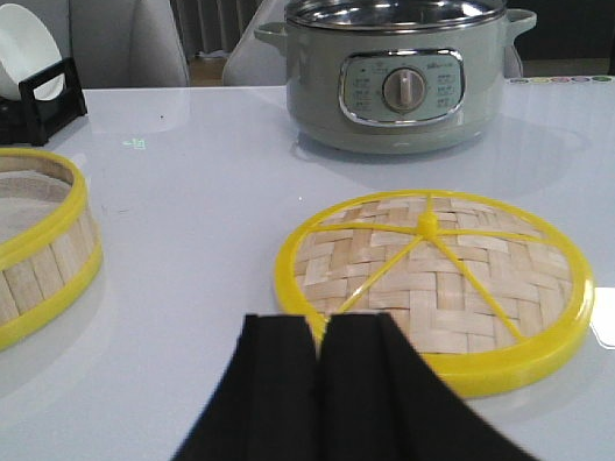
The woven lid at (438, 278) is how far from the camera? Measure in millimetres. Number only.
367
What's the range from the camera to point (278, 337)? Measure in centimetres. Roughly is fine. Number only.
11
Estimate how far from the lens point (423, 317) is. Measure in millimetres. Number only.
346
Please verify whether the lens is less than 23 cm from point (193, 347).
No
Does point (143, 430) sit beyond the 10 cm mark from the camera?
Yes
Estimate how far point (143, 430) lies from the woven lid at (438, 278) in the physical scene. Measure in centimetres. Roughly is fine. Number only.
19
